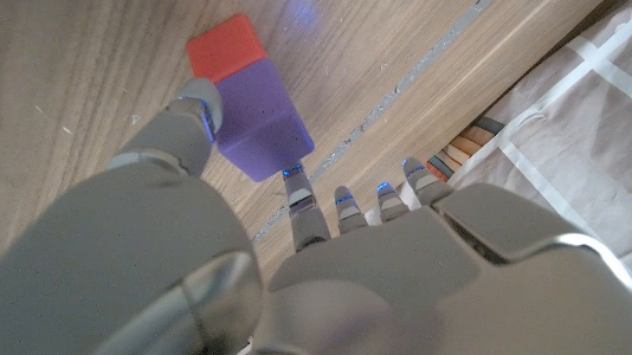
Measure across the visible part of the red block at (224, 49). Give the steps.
Physical span ≈ 3.9 cm
Opposite edges: (192, 66), (256, 33)
Apparent span = √((256 − 192)² + (66 − 33)²) = 72 px
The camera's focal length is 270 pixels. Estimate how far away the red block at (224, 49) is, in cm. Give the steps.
Distance = focal length × physical span / apparent span = 270 × 3.9 / 72 = 14.6 cm
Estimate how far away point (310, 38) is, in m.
0.198
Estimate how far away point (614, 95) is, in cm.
36.4
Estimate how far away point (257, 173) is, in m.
0.150
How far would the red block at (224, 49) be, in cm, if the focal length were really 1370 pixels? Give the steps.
Distance = focal length × physical span / apparent span = 1370 × 3.9 / 72 = 74.2 cm
